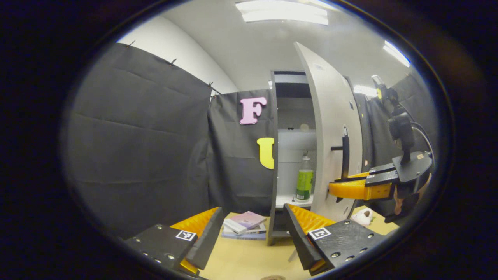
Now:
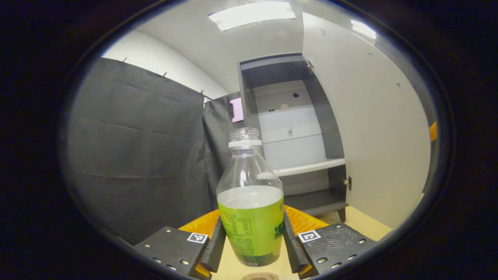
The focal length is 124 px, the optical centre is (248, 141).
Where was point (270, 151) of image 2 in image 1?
[281, 171]
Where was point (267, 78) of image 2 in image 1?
[296, 92]
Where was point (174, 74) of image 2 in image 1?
[183, 61]
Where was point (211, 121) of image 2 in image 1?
[217, 119]
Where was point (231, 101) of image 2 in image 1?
[241, 100]
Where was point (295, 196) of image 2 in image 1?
hidden
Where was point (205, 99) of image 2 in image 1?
[213, 92]
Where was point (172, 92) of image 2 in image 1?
[179, 82]
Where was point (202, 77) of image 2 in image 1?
[212, 66]
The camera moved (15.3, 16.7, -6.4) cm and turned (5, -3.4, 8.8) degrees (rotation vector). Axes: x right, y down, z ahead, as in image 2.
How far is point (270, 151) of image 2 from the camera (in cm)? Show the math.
Same point in image 1: (281, 171)
Lens distortion: too large to triangulate
Depth by eye ~ 77.6 cm
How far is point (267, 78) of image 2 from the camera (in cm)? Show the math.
Same point in image 1: (296, 92)
Lens distortion: too large to triangulate
Depth by eye ~ 74.5 cm
